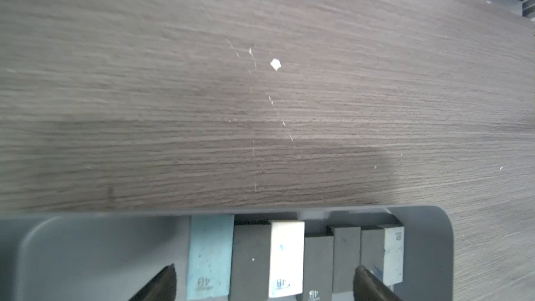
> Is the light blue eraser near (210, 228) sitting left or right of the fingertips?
Left
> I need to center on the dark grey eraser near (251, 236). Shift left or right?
Left
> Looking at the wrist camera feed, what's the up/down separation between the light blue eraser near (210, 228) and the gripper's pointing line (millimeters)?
5 mm up
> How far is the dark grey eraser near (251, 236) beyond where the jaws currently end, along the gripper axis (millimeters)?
29 mm
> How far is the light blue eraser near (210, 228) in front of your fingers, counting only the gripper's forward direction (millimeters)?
24 mm
